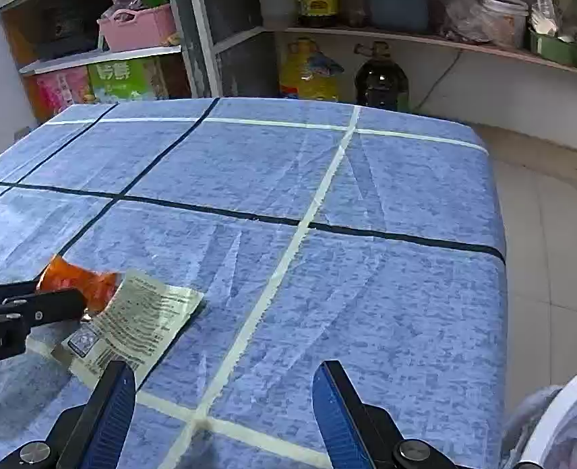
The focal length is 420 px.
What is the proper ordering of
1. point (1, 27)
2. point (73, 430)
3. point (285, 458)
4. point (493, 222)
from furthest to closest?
point (1, 27) → point (493, 222) → point (285, 458) → point (73, 430)

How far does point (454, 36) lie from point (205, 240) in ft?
2.98

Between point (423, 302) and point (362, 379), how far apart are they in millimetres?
63

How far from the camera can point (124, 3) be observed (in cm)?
86.3

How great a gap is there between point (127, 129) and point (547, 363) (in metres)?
0.78

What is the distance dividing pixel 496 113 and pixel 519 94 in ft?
0.33

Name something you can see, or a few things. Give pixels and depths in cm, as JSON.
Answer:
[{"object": "green wrapper", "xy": [135, 325], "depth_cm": 22.2}, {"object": "orange wrapper", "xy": [79, 281], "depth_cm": 23.5}]

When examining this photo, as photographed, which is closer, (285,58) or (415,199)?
(415,199)

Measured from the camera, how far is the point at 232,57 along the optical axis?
3.209ft

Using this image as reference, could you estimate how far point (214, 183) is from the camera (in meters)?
0.34

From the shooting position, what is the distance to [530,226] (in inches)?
36.32

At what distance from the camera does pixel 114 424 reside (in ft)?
0.29

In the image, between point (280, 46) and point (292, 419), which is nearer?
point (292, 419)

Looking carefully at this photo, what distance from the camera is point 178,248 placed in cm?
27.7

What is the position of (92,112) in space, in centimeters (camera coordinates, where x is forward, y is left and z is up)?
(52.5, 27.1, 18.0)

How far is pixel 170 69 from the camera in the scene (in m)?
1.08

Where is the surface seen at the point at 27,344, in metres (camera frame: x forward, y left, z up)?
(0.214, 0.160, -0.067)

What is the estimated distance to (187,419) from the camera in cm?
17.7
